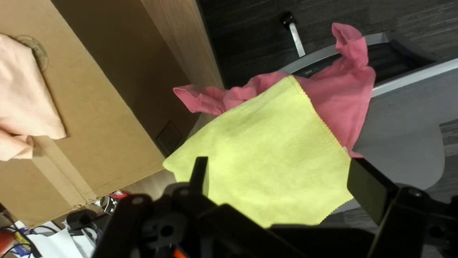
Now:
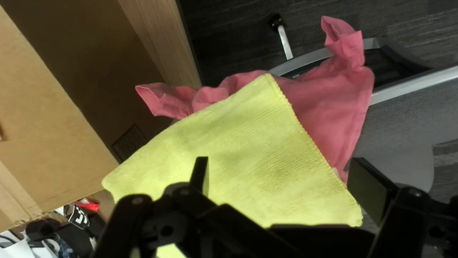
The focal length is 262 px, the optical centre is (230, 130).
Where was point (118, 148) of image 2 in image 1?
[160, 140]
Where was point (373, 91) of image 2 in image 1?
[374, 86]
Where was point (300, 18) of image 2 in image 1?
[310, 15]
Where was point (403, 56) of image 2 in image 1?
[410, 49]
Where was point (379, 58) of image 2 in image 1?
[389, 52]
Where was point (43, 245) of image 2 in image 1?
[83, 233]
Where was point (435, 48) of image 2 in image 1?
[447, 38]
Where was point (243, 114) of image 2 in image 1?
[273, 107]
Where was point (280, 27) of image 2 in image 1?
[292, 24]
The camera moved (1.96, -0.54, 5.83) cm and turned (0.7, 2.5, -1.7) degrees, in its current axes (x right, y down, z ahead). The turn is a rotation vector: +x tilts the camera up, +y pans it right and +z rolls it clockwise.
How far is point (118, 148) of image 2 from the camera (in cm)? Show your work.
In image 1: (160, 140)
Lens distortion: small
Without the rotation = (160, 140) rotated by (-0.7, -2.5, 1.7) degrees = (147, 141)
Parallax in x = 147 - 118 = 29 px
Pixels from centre = 147 - 230 = -83 px
Depth = (focal length × move right - pixels from centre × move ahead) / parallax = (262 × 1.96 - (-83) × 5.83) / 29 = (513.52 - (-483.89)) / 29 = 997.41 / 29 = 34.4 cm
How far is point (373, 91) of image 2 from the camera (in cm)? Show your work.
In image 1: (374, 86)
Lens distortion: small
Without the rotation = (374, 86) rotated by (-0.7, -2.5, 1.7) degrees = (360, 94)
Parallax in x = 360 - 373 = -13 px
Pixels from centre = 360 - 230 = 130 px
Depth = (focal length × move right - pixels from centre × move ahead) / parallax = (262 × 1.96 - 130 × 5.83) / (-13) = (513.52 - 757.9) / (-13) = -244.38 / (-13) = 18.8 cm
